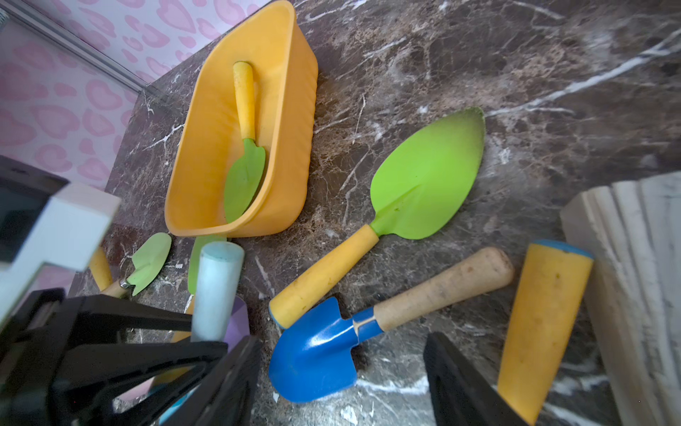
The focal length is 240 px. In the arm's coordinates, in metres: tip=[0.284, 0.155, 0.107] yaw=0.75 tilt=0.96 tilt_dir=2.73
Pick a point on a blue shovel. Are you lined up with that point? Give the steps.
Blue shovel: pixel (317, 361)
Going straight down, the gripper lands at: (405, 335)
Offset right in the picture ≈ -0.069 m
Offset up in the picture ≈ -0.019 m
Picture right, in the arm's axes = (cos(yaw), sin(yaw)) = (cos(0.75), sin(0.75)) = (0.732, 0.682)
Picture up, in the arm's axes = (-sin(yaw), cos(yaw)) = (-0.682, 0.732)
Move = offset right × picture right + offset up × picture up = -0.069 × (0.732, 0.682) + (-0.019) × (-0.682, 0.732) = (-0.038, -0.061) m
Target = tip + move = (0.284, 0.155) + (-0.038, -0.061) = (0.246, 0.094) m
Distance to move = √((-0.038)² + (-0.061)²) = 0.072 m
Lined up (within 0.02 m)? 0.072 ≥ 0.02, so no
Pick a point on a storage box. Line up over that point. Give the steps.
Storage box: pixel (290, 111)
Going straight down, the gripper lands at: (405, 335)
Offset right in the picture ≈ -0.071 m
Offset up in the picture ≈ 0.176 m
Picture right, in the arm's axes = (cos(yaw), sin(yaw)) = (cos(0.75), sin(0.75)) = (0.732, 0.682)
Picture up, in the arm's axes = (-sin(yaw), cos(yaw)) = (-0.682, 0.732)
Move = offset right × picture right + offset up × picture up = -0.071 × (0.732, 0.682) + 0.176 × (-0.682, 0.732) = (-0.172, 0.080) m
Target = tip + move = (0.284, 0.155) + (-0.172, 0.080) = (0.112, 0.235) m
Distance to move = √((-0.172)² + 0.080²) = 0.190 m
Lined up before moving (within 0.02 m)? 0.190 ≥ 0.02, so no
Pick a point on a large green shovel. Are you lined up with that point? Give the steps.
Large green shovel: pixel (428, 176)
Going straight down, the gripper lands at: (405, 335)
Offset right in the picture ≈ 0.032 m
Offset up in the picture ≈ 0.107 m
Picture right, in the arm's axes = (cos(yaw), sin(yaw)) = (cos(0.75), sin(0.75)) = (0.732, 0.682)
Picture up, in the arm's axes = (-sin(yaw), cos(yaw)) = (-0.682, 0.732)
Move = offset right × picture right + offset up × picture up = 0.032 × (0.732, 0.682) + 0.107 × (-0.682, 0.732) = (-0.050, 0.100) m
Target = tip + move = (0.284, 0.155) + (-0.050, 0.100) = (0.234, 0.255) m
Distance to move = √((-0.050)² + 0.100²) = 0.112 m
Lined up (within 0.02 m)? 0.112 ≥ 0.02, so no
